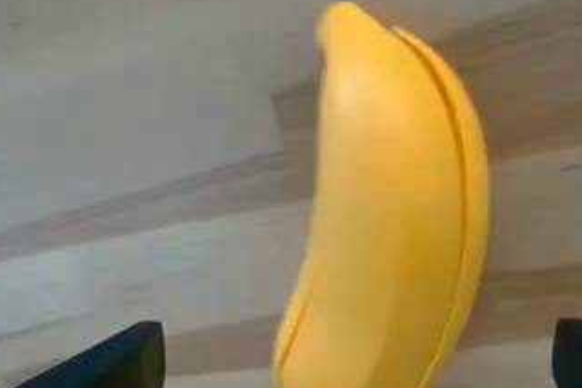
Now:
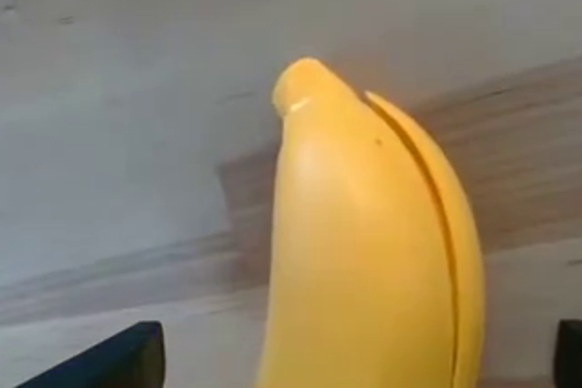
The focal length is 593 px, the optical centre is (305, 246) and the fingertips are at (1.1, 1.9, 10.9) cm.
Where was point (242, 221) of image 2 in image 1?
[293, 141]
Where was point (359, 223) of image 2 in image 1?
[384, 142]
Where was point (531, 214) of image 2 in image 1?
[534, 127]
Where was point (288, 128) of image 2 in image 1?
[328, 61]
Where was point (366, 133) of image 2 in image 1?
[393, 63]
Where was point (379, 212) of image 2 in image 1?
[401, 132]
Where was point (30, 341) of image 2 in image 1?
[111, 253]
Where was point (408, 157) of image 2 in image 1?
[429, 82]
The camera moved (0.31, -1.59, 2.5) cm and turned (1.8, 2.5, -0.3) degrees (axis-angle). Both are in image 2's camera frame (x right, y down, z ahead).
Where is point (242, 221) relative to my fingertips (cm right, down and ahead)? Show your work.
Match in image 1: (293, 141)
Lens distortion: small
With the camera's turn undone = (293, 141) rotated by (-1.8, -2.5, 0.3) degrees = (268, 160)
Parallax in y = 160 - 221 = -61 px
Pixels from centre = 160 - 246 = -86 px
Depth = (focal length · move down - pixels from centre · move ahead) / parallax = (593 · (-1.59) - (-86) · 2.5) / (-61) = (-942.87 - (-215)) / (-61) = -727.87 / (-61) = 11.9 cm
Right of the camera = (x - centre x) · depth / focal length = (242 - 305) · 11.9 / 593 = -1.3 cm
Down from the camera = (y - centre y) · depth / focal length = (221 - 246) · 11.9 / 593 = -0.5 cm
From the fingertips = (right, down, depth) - fingertips = (-1.3, -0.5, 11.9) - (1.1, 1.9, 10.9) = (-2.4, -2.4, 1.0) cm
Between the fingers? no
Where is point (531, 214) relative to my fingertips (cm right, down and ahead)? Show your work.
Match in image 1: (534, 127)
Lens distortion: small
With the camera's turn undone = (534, 127) rotated by (-1.8, -2.5, 0.3) degrees = (504, 149)
Parallax in y = 149 - 214 = -65 px
Pixels from centre = 149 - 246 = -97 px
Depth = (focal length · move down - pixels from centre · move ahead) / parallax = (593 · (-1.59) - (-97) · 2.5) / (-65) = (-942.87 - (-242.5)) / (-65) = -700.37 / (-65) = 10.8 cm
Right of the camera = (x - centre x) · depth / focal length = (531 - 305) · 10.8 / 593 = 4.1 cm
Down from the camera = (y - centre y) · depth / focal length = (214 - 246) · 10.8 / 593 = -0.6 cm
From the fingertips = (right, down, depth) - fingertips = (4.1, -0.6, 10.8) - (1.1, 1.9, 10.9) = (3.0, -2.5, -0.1) cm
Between the fingers? no
